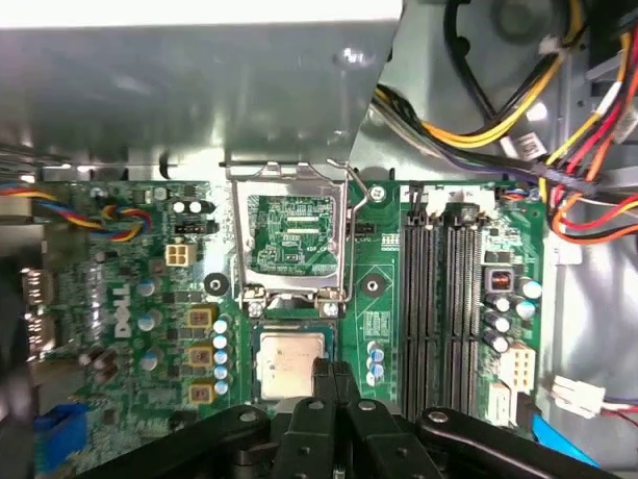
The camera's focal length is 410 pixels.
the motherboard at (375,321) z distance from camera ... 20 centimetres
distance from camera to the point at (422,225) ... 18 centimetres
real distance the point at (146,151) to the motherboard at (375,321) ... 13 centimetres
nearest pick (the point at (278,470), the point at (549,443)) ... the point at (278,470)
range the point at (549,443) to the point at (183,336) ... 17 centimetres
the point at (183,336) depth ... 20 centimetres
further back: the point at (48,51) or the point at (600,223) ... the point at (600,223)
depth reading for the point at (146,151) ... 16 centimetres
